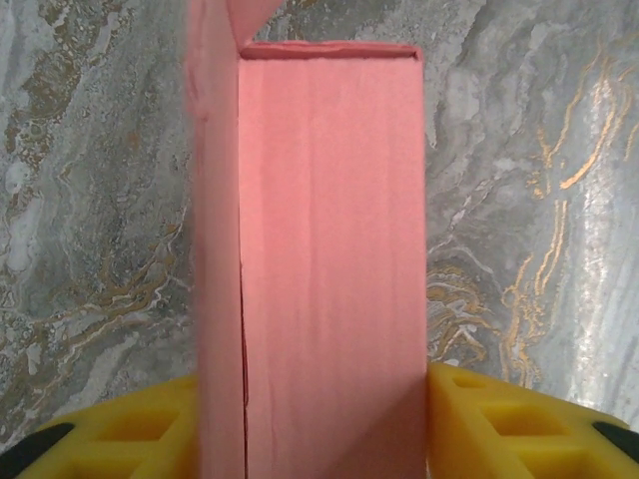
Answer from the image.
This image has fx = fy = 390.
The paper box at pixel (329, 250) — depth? Approximately 0.080 metres.
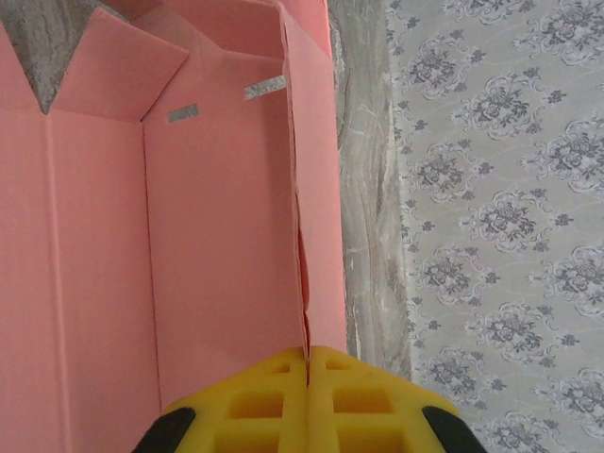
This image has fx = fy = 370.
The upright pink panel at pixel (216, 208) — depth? Approximately 0.148 metres.
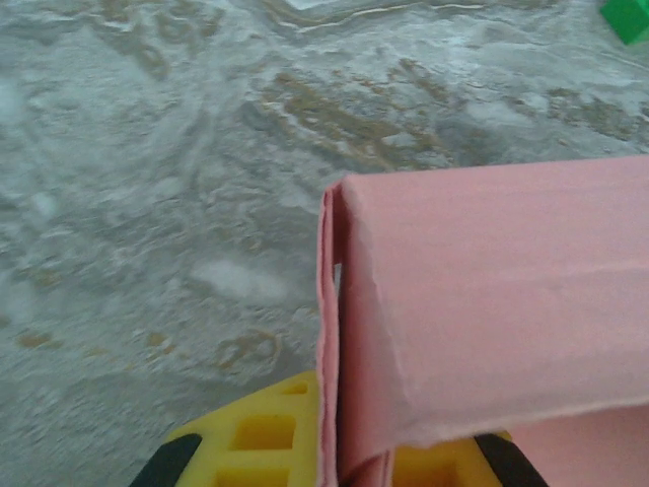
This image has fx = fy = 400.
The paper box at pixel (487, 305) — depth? Approximately 0.068 metres.
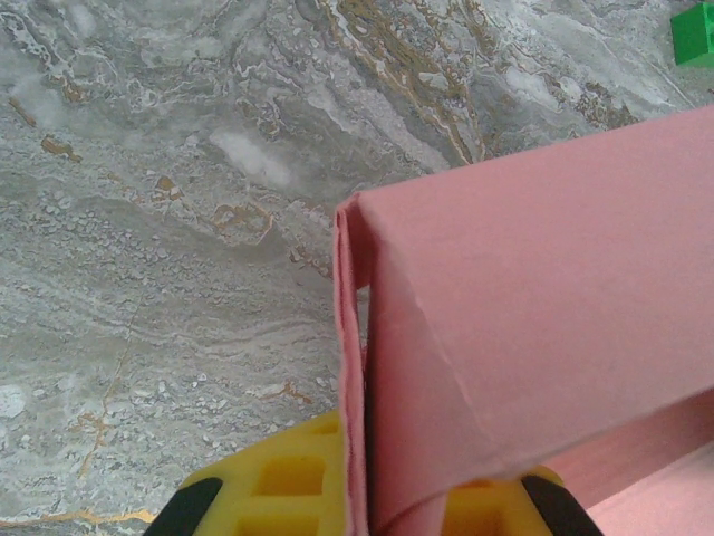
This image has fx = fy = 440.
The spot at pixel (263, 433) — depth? Approximately 0.169 metres.
